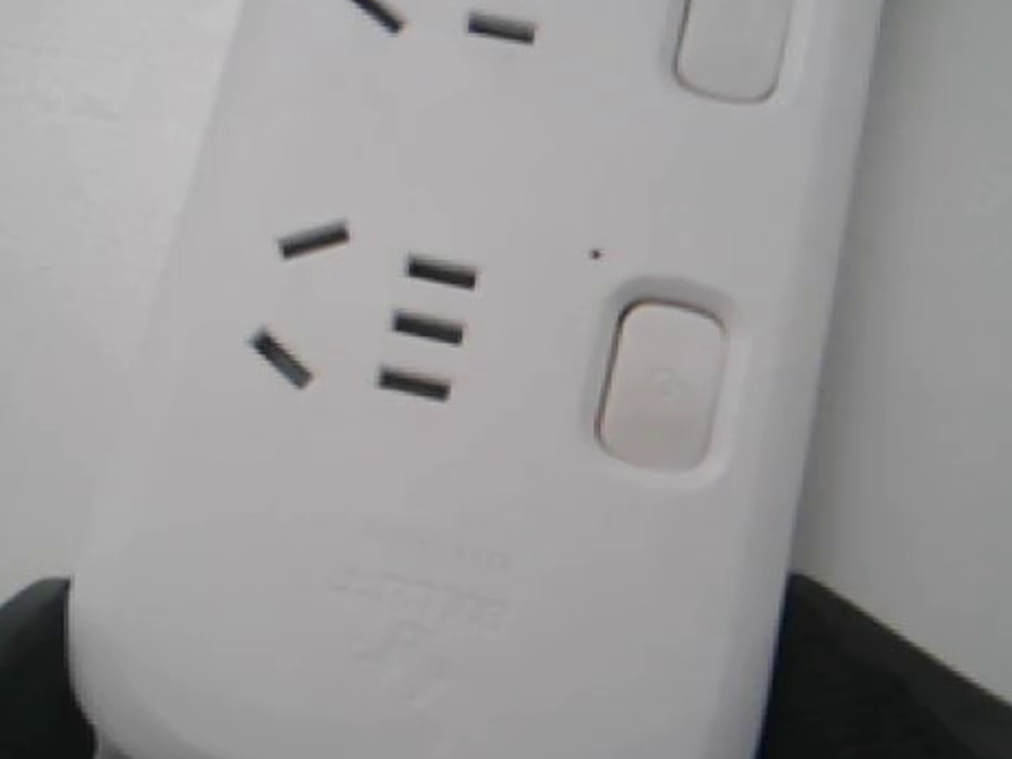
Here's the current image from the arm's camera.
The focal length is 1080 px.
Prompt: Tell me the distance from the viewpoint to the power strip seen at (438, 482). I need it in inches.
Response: Approx. 4 in.

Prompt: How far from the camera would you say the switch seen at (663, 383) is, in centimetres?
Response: Approx. 11 cm.

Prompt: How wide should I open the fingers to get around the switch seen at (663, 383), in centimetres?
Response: Approx. 1 cm.

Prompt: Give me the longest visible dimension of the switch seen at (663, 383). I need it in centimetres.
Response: Approx. 2 cm.

